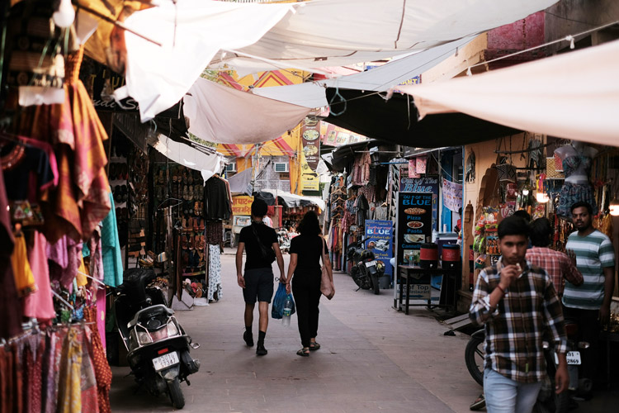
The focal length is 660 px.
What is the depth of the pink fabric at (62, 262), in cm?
394.9
